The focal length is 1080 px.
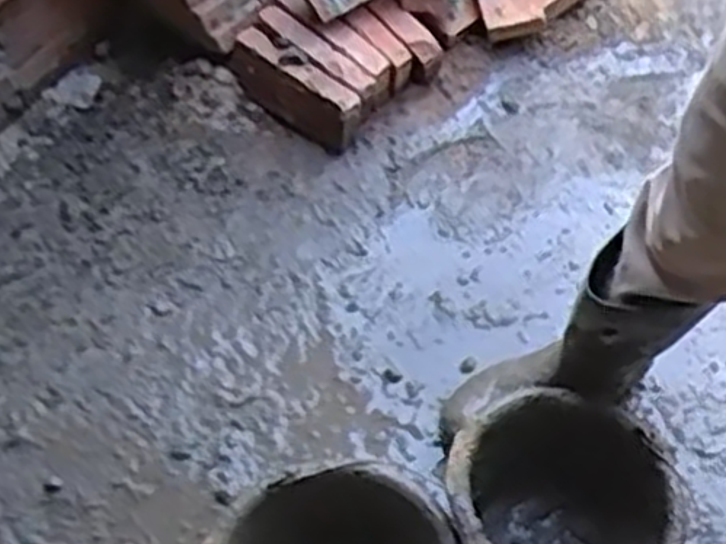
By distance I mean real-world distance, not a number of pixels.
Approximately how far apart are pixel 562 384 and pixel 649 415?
188mm

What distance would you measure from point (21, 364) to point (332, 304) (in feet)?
1.283

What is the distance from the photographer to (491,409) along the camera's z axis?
1.170 meters

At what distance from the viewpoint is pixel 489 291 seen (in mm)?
1415

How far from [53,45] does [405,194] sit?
527mm

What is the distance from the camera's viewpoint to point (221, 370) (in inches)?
55.86

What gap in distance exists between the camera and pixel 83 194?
158.1 cm

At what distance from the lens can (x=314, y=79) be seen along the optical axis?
1519mm

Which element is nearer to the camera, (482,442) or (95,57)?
(482,442)

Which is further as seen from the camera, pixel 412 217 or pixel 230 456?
pixel 412 217

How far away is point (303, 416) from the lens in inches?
53.40

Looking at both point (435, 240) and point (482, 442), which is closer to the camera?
point (482, 442)

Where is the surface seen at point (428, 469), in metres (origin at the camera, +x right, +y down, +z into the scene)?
(0.081, 0.239, 1.307)

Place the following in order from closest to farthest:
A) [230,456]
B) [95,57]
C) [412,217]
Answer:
[230,456]
[412,217]
[95,57]

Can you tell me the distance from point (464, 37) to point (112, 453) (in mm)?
767

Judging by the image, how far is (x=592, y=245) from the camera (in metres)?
1.440

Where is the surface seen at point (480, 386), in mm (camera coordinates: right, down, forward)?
(142, 137, 1283)

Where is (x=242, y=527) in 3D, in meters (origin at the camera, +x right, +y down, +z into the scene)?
(-0.119, 0.261, 1.135)

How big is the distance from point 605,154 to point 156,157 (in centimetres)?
63.7

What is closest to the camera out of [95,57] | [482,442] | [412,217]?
[482,442]

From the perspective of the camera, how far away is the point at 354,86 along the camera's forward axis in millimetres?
1531

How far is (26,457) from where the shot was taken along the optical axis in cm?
138.4

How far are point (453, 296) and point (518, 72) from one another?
407 millimetres
